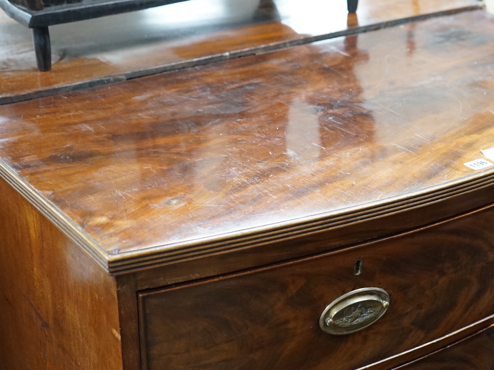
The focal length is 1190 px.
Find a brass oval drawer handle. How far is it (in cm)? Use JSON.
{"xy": [354, 310], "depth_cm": 134.7}
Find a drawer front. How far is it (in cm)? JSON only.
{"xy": [296, 323], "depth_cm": 132.2}
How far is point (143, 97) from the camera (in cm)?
150.6
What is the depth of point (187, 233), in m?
1.240
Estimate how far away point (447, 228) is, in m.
1.382
